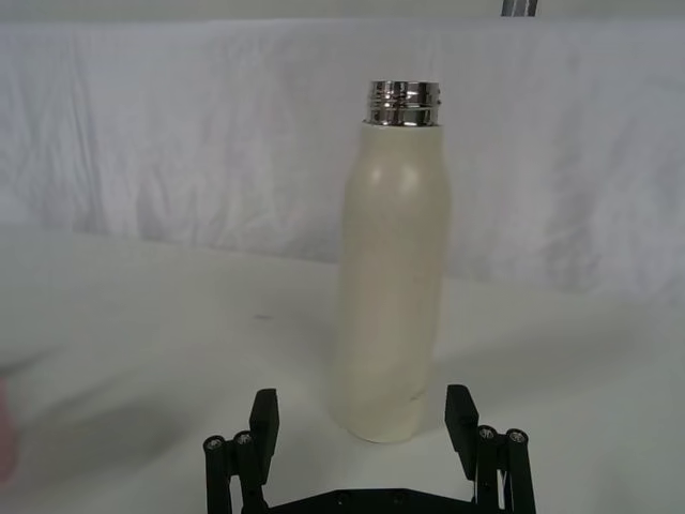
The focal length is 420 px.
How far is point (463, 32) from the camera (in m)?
0.50
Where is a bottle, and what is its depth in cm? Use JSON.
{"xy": [396, 213], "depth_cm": 23.1}
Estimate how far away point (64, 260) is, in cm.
57.8
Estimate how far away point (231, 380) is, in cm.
35.0
